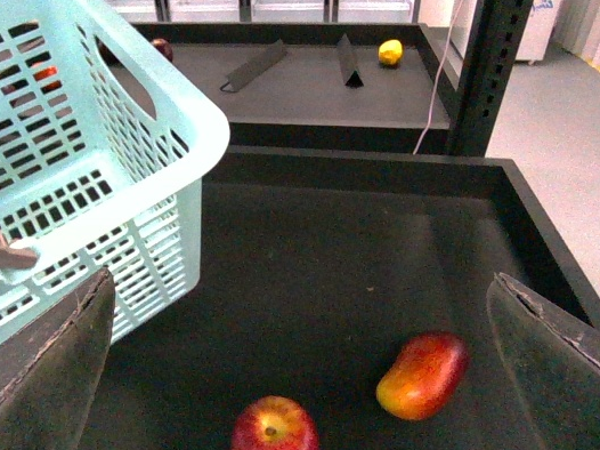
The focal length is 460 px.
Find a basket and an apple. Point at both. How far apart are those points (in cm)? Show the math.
Basket: at (162, 101), depth: about 29.6 cm
Apple: at (275, 426), depth: about 41.3 cm
Offset across the image: about 28.5 cm
Depth offset = 41.3 - 29.6 = 11.7 cm
Total distance = sqrt(offset across the image^2 + depth offset^2) = sqrt(28.5^2 + 11.7^2) = 30.8 cm
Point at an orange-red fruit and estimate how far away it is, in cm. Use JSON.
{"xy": [422, 375], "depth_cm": 45.4}
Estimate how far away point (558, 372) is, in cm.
7.9
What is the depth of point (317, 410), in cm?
47.6
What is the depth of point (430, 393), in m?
0.445
